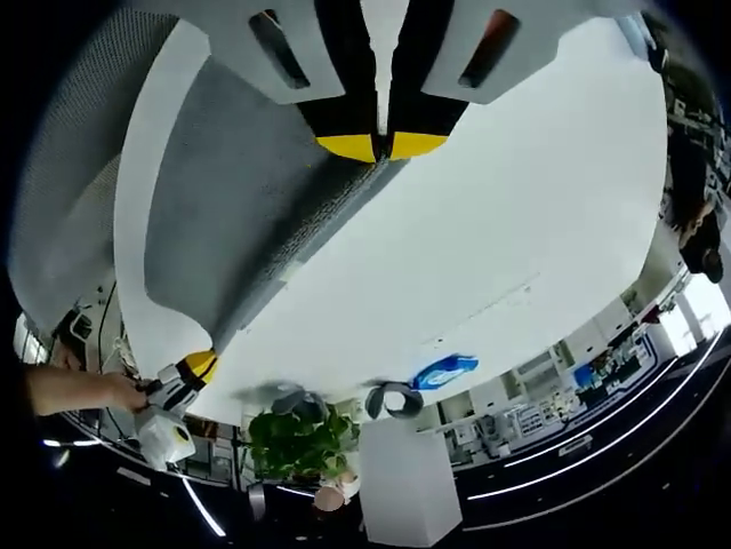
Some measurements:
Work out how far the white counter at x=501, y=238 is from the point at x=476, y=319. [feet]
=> 0.7 ft
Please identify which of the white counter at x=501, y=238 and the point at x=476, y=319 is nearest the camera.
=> The white counter at x=501, y=238
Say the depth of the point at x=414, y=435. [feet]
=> 8.6 ft
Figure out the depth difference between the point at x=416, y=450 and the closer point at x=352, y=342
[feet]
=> 7.0 ft
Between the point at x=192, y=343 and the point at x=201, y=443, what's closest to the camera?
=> The point at x=192, y=343
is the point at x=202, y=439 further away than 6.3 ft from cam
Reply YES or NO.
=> YES
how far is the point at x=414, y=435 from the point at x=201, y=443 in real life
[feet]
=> 19.1 ft
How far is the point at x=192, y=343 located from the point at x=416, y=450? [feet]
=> 10.7 ft
